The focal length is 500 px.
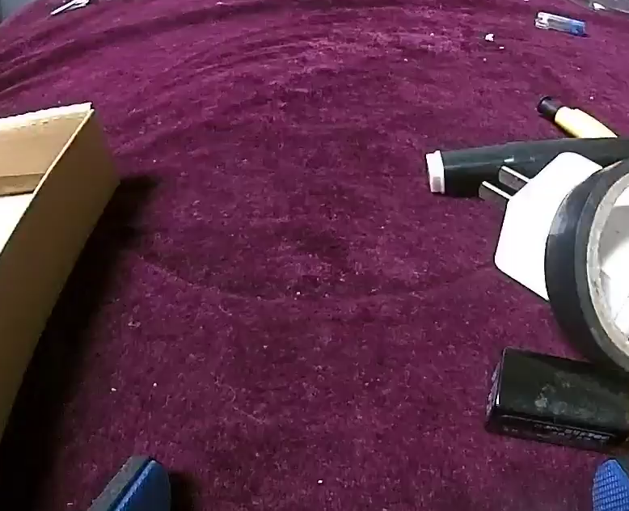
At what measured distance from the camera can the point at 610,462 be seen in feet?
0.291

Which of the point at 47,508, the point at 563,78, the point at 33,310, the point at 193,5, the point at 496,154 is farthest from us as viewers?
the point at 193,5

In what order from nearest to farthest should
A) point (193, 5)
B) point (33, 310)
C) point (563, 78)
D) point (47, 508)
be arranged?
point (47, 508) < point (33, 310) < point (563, 78) < point (193, 5)

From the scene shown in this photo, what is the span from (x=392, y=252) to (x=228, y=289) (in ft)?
0.168

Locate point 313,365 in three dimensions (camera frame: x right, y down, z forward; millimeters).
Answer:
(-1, 29, 127)

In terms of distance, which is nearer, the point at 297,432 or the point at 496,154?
the point at 297,432

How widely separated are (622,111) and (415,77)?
0.346ft

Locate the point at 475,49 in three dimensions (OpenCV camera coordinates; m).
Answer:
(0.086, -0.118, 0.252)

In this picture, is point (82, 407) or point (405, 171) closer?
point (82, 407)

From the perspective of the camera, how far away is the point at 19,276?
12.9 cm

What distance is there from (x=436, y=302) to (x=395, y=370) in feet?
0.082

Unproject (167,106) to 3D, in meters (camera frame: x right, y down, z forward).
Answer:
(-0.074, -0.075, 0.233)

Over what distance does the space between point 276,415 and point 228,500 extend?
0.080ft

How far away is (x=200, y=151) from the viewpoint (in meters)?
0.200

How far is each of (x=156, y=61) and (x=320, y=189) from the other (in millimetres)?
175

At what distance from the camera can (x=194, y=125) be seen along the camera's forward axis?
0.215 metres

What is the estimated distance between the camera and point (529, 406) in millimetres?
96

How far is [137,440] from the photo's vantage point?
0.117m

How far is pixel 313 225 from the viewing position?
0.534 feet

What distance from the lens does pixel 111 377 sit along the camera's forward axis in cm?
13.0

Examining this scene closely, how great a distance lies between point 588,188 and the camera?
106 mm

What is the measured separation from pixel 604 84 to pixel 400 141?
0.437 feet

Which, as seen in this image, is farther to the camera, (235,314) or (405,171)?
(405,171)
